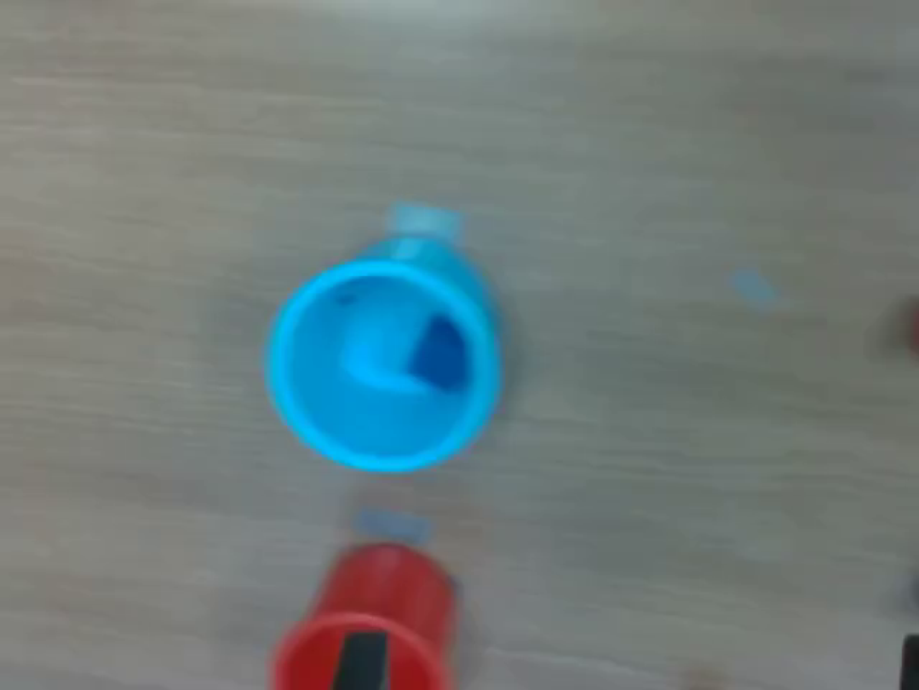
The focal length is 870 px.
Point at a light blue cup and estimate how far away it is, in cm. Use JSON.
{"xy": [384, 348], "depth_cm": 44.5}
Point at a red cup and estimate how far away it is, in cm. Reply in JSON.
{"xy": [384, 588], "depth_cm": 45.8}
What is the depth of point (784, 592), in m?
0.486
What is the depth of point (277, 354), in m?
0.378
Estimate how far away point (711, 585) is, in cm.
49.0
